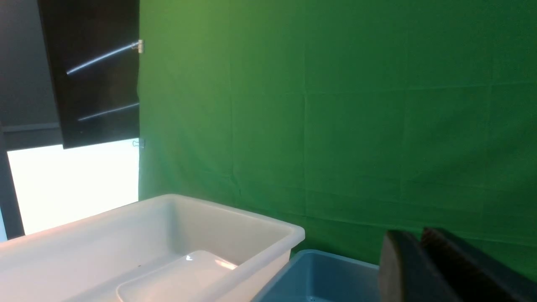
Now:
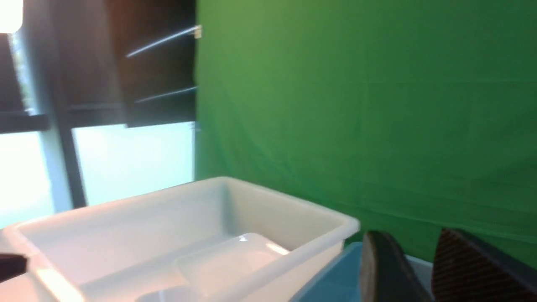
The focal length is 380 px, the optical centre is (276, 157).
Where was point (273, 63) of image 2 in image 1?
[214, 77]
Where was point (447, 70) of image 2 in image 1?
[377, 80]
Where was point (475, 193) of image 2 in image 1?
[410, 196]
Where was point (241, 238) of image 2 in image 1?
[187, 257]
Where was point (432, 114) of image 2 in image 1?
[367, 122]
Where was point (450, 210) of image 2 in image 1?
[389, 213]
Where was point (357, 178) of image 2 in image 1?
[301, 187]
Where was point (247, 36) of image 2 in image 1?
[187, 51]
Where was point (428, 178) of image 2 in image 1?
[367, 184]
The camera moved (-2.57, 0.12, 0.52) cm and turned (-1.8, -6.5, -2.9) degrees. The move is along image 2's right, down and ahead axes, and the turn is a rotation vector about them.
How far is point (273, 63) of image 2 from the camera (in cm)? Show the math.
In image 1: (214, 77)
Lens distortion: small
Without the rotation = (214, 77) rotated by (1.8, 6.5, 2.9) degrees = (262, 63)
Parallax in x = 262 - 273 = -11 px
Pixels from centre = 262 - 276 = -14 px
Depth = (focal length * move right - pixels from centre * move ahead) / parallax = (380 * (-2.57) - (-14) * 0.52) / (-11) = (-976.6 - (-7.28)) / (-11) = -969.32 / (-11) = 88.1 cm
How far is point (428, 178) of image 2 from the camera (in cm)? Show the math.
In image 1: (367, 184)
Lens distortion: small
Without the rotation = (367, 184) rotated by (1.8, 6.5, 2.9) degrees = (413, 179)
Parallax in x = 413 - 428 = -15 px
Pixels from centre = 413 - 276 = 137 px
Depth = (focal length * move right - pixels from centre * move ahead) / parallax = (380 * (-2.57) - 137 * 0.52) / (-15) = (-976.6 - 71.24) / (-15) = -1047.84 / (-15) = 69.9 cm
